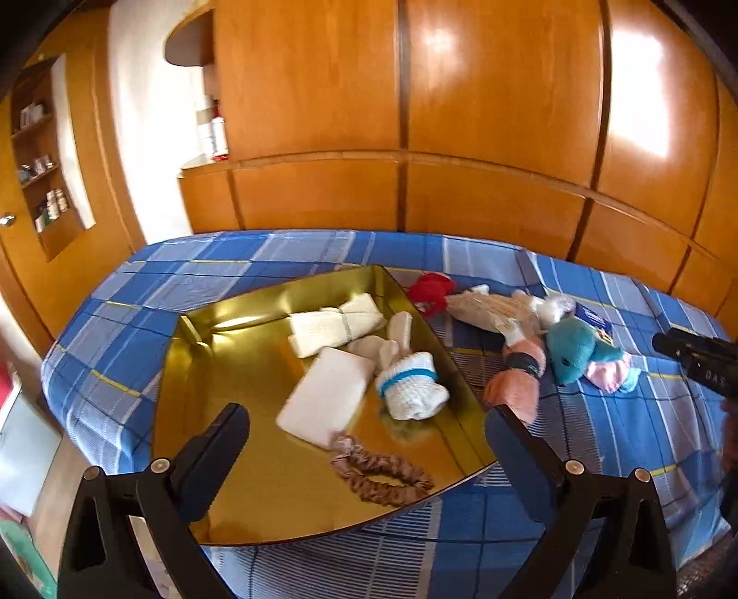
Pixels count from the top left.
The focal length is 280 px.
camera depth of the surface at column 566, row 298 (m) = 0.311
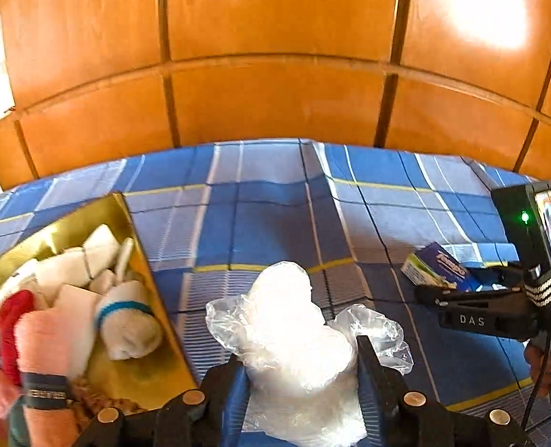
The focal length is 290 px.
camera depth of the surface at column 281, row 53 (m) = 0.419
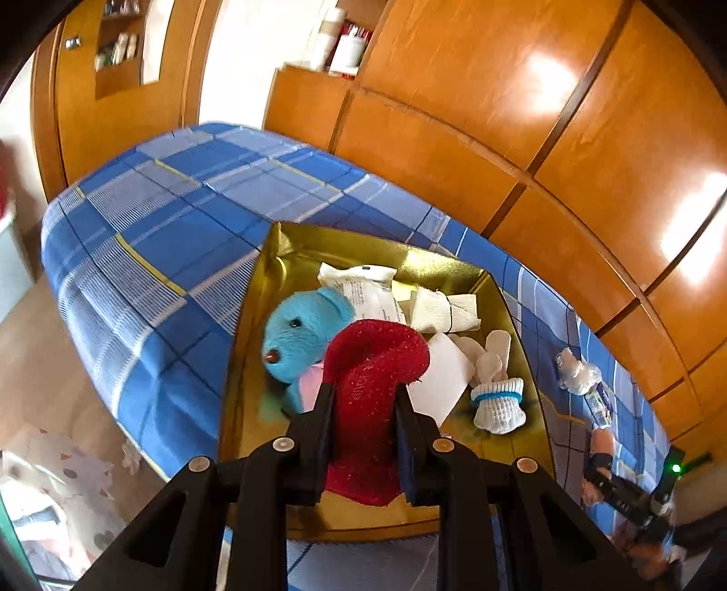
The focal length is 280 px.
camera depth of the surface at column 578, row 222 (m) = 0.392
